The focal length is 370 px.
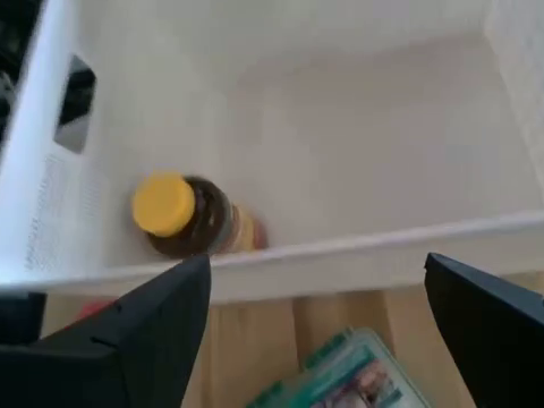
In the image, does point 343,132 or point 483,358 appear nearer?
point 483,358

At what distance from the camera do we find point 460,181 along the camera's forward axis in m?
0.337

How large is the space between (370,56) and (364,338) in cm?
30.6

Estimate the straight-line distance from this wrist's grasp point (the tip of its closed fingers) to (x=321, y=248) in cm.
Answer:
4.0

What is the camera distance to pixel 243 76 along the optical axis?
0.445 m

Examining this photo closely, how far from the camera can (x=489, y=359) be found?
0.076 metres

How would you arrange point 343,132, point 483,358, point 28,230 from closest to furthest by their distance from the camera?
point 483,358
point 28,230
point 343,132

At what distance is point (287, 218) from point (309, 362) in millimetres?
144

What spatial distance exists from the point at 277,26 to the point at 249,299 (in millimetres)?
285

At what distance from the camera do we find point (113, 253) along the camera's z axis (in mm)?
309

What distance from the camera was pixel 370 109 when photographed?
396 mm

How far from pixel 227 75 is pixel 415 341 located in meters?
0.350

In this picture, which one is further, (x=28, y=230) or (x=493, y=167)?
(x=493, y=167)

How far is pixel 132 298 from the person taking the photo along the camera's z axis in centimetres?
7.7

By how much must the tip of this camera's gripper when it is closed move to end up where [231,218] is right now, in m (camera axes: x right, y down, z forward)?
(-0.048, -0.007, 0.196)

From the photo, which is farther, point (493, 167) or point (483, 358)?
point (493, 167)

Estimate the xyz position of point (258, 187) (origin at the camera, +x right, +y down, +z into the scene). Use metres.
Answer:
(-0.014, -0.018, 0.408)

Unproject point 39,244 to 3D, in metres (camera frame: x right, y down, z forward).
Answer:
(-0.157, 0.027, 0.254)

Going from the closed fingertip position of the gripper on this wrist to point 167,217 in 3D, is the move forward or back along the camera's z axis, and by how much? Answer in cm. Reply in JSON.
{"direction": "forward", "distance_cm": 16.4}

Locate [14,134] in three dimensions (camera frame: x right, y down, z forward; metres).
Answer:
(-0.168, -0.046, 0.246)

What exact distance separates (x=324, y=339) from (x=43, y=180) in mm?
261

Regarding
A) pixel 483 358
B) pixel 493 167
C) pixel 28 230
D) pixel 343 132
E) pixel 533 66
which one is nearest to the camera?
pixel 483 358

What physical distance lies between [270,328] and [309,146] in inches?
7.66

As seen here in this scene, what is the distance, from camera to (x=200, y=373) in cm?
36.3

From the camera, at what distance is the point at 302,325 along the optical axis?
0.345m

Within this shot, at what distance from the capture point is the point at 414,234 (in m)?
0.137

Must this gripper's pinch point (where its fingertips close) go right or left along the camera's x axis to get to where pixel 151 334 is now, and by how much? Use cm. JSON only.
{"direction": "left", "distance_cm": 3.9}
